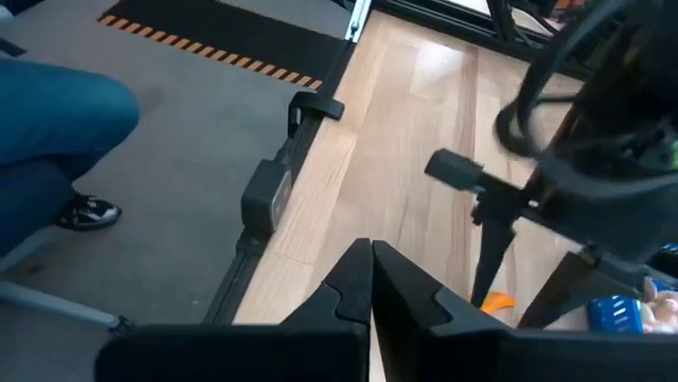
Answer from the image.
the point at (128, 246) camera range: 110.8 centimetres
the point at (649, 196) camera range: 15.1 centimetres
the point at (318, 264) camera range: 29.8 centimetres
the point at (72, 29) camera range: 158.2 centimetres
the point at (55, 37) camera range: 153.5 centimetres
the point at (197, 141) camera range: 137.5 centimetres
